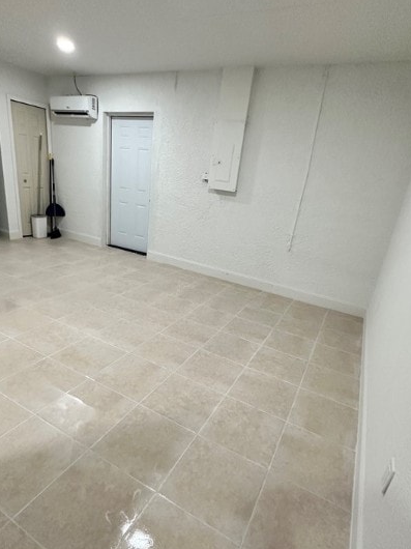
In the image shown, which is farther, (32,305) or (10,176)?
(10,176)

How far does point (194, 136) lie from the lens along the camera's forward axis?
13.5 ft

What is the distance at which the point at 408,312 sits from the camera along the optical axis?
1.51 m

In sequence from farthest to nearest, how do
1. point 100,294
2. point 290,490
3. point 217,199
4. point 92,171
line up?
point 92,171, point 217,199, point 100,294, point 290,490

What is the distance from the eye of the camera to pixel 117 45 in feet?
11.0

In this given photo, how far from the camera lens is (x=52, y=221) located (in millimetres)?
5482

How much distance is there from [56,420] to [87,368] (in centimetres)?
49

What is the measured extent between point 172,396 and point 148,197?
353 centimetres

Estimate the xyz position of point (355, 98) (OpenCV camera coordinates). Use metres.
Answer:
(1.54, -1.79, 3.27)

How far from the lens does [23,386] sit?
181 cm

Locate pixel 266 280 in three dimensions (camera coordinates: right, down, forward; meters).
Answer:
(0.81, 0.10, 4.05)

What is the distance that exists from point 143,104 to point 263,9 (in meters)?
2.43

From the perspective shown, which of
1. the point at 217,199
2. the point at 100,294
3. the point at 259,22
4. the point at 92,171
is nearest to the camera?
the point at 259,22

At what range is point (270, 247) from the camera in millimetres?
3949

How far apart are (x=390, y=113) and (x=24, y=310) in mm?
4096

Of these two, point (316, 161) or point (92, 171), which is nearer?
point (316, 161)

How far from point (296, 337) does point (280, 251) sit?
1330 mm

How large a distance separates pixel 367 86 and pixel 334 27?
0.89 metres

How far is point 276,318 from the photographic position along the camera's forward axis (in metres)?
3.30

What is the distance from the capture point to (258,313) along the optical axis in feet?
11.1

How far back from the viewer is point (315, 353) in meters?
2.67

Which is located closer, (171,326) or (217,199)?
(171,326)

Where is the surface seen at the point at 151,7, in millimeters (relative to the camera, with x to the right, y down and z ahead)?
(-442, -2120, 2508)
